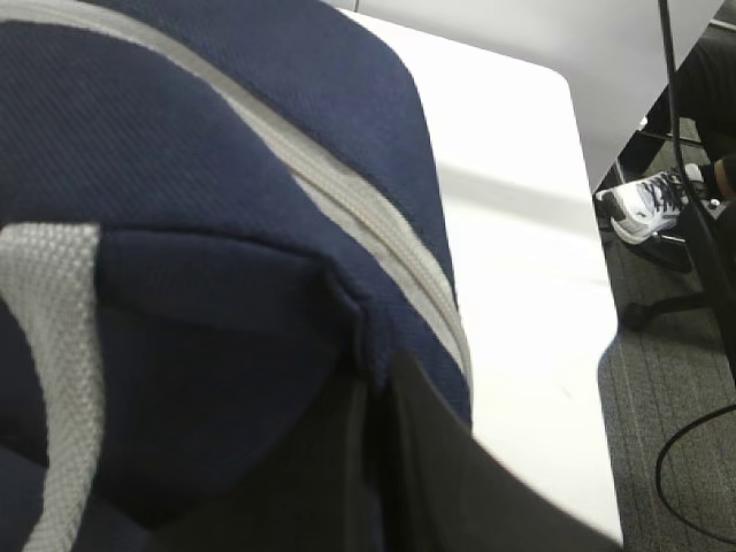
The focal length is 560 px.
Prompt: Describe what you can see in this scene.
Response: A navy fabric bag with a pale zipper and a light woven strap fills the left side of the view, resting on a white surface. To the right, beyond the edge of the surface, there is a grey carpeted floor with black cables. A person's foot in a white and black sneaker is visible near the upper right.

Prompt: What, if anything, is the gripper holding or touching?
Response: Possibly the dark blue fabric

Prompt: depth from camera for the surface at x=240, y=235
(Unit: inches) Round it. Leave out the unit.
Response: 4

Prompt: Depth estimate for the lunch bag at x=208, y=173, please. (Unit: inches) Round it. Leave out the unit.
Response: 4

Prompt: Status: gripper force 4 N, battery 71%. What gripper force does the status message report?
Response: The reported gripper force is 4 N.

Prompt: ok so the surface at x=559, y=409 and the surface at x=265, y=493, which one is further away from the camera in this shot
Response: surface at x=559, y=409

Prompt: ok so the surface at x=664, y=308 and the surface at x=516, y=53, which one is further away from the camera in this shot
Response: surface at x=664, y=308

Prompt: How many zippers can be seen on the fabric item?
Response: There is one zipper in view.

